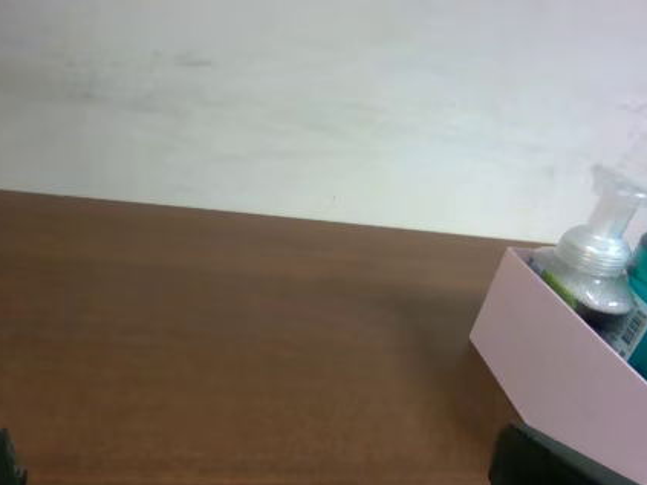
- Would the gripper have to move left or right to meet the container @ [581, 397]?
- Should be right.
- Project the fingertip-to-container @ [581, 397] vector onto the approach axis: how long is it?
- Around 18 cm to go.
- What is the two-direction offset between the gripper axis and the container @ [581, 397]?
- Move the gripper 20 cm to the right and 13 cm down.
